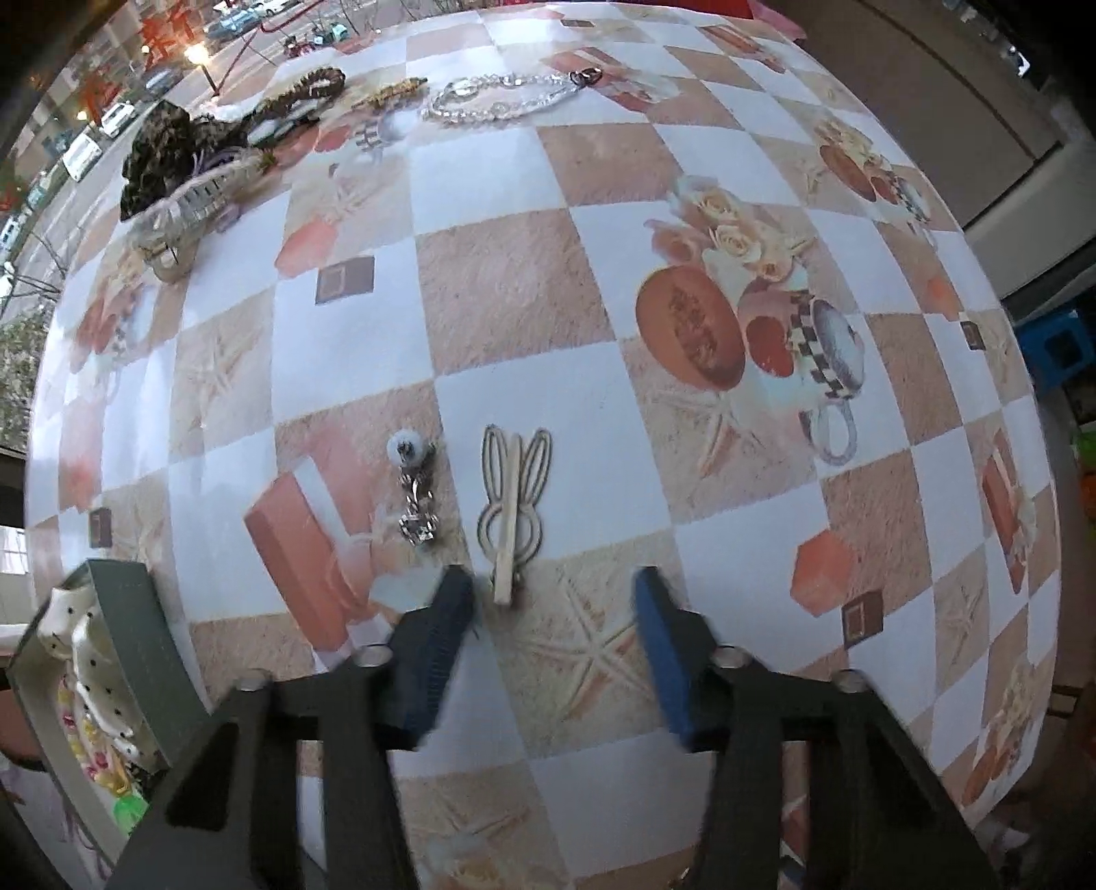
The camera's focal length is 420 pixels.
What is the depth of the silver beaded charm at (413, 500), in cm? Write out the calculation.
True size ≈ 3.6 cm
Opposite edges: (410, 430), (416, 546)
Size in the image = √((416 − 410)² + (546 − 430)²) = 116 px
Depth = focal length × true size / size in the image = 420 × 3.6 / 116 = 13.0 cm
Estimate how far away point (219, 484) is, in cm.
12.5
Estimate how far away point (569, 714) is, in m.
0.120
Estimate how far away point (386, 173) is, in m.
0.153
